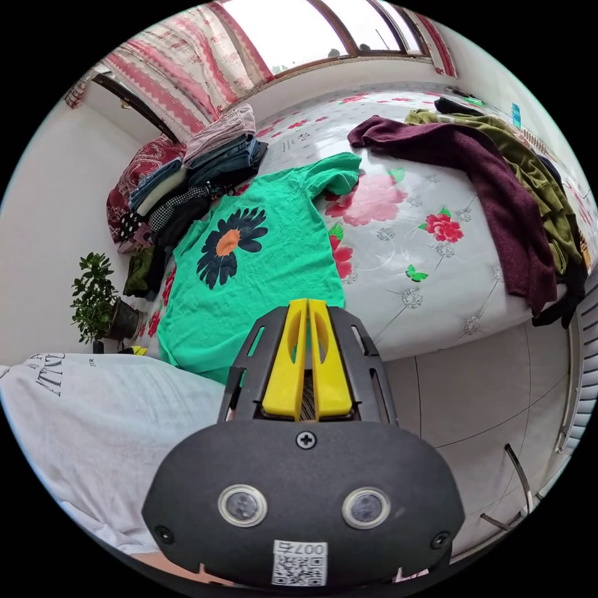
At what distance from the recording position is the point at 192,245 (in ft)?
2.555

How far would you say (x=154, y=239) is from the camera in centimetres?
85.6

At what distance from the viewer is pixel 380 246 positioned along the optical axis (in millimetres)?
369

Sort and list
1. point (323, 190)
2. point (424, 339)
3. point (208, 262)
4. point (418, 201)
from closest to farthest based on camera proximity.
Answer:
point (424, 339)
point (418, 201)
point (323, 190)
point (208, 262)

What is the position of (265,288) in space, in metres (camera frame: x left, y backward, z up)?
(0.095, -0.468, 0.046)

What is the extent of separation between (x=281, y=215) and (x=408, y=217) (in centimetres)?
39.3

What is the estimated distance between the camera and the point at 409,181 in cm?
38.2

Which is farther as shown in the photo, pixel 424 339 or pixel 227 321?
pixel 227 321

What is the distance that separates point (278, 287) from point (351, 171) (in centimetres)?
45.5

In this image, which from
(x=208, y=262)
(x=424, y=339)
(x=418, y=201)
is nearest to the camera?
(x=424, y=339)

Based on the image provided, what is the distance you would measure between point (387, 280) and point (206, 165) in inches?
41.13

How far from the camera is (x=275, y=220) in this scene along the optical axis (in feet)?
1.790

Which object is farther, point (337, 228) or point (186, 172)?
point (186, 172)

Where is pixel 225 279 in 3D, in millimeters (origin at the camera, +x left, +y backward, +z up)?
(253, -557, 89)

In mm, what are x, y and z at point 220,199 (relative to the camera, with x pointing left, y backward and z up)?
(482, -875, 635)

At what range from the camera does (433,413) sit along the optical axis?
0.834 m

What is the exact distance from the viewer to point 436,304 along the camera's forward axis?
279mm

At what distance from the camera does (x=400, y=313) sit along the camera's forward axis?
12.00 inches

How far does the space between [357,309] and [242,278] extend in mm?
360

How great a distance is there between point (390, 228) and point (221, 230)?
66.6cm

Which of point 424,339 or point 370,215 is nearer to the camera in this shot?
point 424,339

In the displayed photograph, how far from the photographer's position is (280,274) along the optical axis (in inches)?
18.25

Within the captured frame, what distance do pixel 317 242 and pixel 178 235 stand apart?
97.4 centimetres
